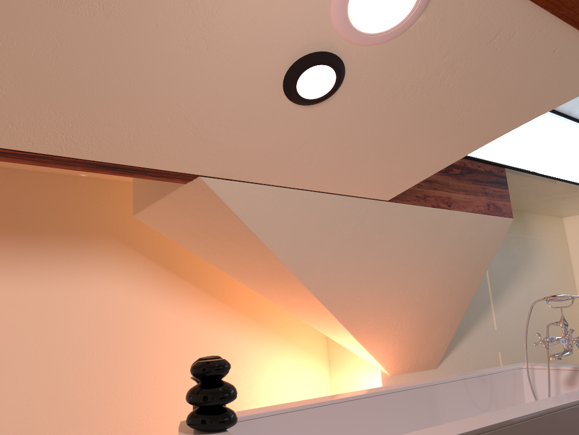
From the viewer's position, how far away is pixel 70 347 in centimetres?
285

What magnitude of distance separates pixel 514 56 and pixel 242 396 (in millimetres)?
2602

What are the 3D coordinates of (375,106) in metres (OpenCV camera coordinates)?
(0.35, -0.54, 2.06)

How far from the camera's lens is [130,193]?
3231 millimetres

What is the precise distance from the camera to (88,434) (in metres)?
2.83

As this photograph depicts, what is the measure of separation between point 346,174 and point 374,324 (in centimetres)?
115

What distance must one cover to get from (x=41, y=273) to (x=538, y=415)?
100 inches

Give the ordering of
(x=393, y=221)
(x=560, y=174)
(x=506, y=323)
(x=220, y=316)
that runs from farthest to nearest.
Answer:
(x=506, y=323) > (x=560, y=174) > (x=220, y=316) > (x=393, y=221)

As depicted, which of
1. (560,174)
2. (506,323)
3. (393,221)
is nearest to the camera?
(393,221)

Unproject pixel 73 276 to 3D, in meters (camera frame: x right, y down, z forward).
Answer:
(-1.26, 0.22, 2.93)

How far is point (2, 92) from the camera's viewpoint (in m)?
1.47

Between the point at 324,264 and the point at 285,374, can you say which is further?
the point at 285,374

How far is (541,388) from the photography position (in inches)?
104

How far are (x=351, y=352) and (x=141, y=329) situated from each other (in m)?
1.53

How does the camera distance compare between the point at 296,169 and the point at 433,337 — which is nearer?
the point at 296,169

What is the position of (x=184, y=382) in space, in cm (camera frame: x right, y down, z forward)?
(-67, 93, 321)

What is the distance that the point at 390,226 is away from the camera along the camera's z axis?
274cm

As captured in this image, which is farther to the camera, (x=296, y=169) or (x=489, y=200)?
(x=489, y=200)

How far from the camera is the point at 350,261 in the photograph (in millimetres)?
2711

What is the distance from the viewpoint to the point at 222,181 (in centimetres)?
208

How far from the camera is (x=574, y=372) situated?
8.27 feet

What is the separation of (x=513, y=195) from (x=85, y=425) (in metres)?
3.65

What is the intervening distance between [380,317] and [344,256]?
25.6 inches
